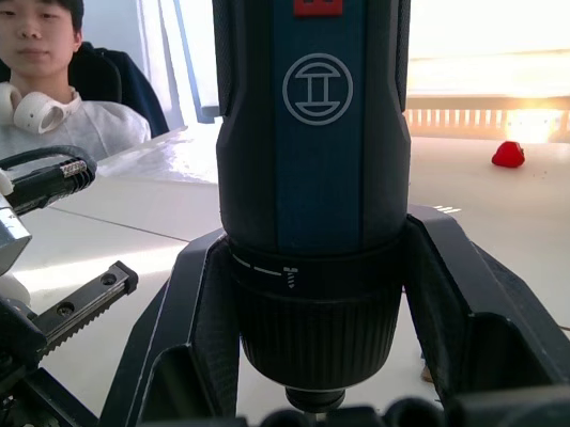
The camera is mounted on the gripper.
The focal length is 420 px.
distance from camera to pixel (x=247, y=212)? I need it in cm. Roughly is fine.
around 8 centimeters
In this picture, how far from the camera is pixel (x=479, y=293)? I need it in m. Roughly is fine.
around 0.06 meters
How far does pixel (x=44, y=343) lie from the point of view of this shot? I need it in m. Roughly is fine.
around 0.13 meters
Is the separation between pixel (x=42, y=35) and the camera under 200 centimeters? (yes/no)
yes
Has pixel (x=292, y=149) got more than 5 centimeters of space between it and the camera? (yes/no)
yes
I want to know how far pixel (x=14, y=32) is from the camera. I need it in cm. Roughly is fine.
around 81 centimeters
